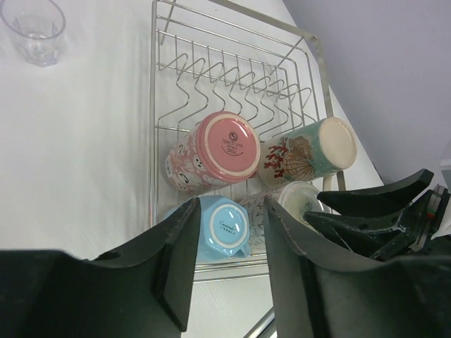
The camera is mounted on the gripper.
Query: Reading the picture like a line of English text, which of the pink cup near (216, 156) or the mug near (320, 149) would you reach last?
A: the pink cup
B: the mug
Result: B: the mug
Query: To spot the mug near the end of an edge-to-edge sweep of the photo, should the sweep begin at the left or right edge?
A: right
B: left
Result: B: left
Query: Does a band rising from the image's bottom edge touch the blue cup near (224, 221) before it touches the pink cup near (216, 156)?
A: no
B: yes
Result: B: yes
